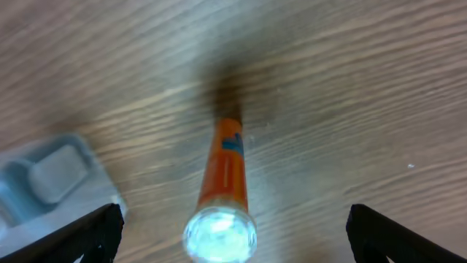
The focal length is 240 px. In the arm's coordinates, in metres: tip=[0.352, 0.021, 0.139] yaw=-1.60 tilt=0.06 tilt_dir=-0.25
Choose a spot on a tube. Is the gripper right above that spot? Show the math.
Tube: pixel (228, 172)
Going straight down, the gripper lands at: (230, 112)
Gap right in the picture ≈ -0.002 m
Gap up in the picture ≈ -0.007 m
Picture right, in the arm's axes = (cos(yaw), sin(yaw)) = (cos(-1.60), sin(-1.60)) = (-0.029, -1.000)
Picture up, in the arm's axes = (-sin(yaw), cos(yaw)) = (1.000, -0.029)
Move = gap right × picture right + gap up × picture up = -0.002 × (-0.029, -1.000) + (-0.007) × (1.000, -0.029) = (-0.007, 0.002) m
Target = tip + move = (0.352, 0.021) + (-0.007, 0.002) = (0.345, 0.023) m
Length of the move = √((-0.007)² + 0.002²) = 0.007 m
Lined up (within 0.02 m)? 0.007 < 0.02, so yes
